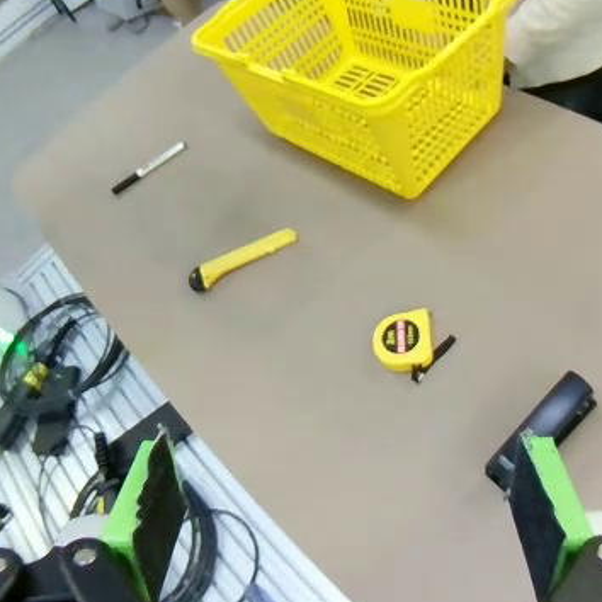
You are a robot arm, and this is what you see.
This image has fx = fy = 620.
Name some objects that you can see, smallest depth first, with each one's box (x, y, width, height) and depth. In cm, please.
black stapler: [485, 371, 112, 120]; 48.9 cm
yellow tape measure: [372, 308, 62, 64]; 61.0 cm
yellow utility knife: [189, 228, 109, 64]; 74.5 cm

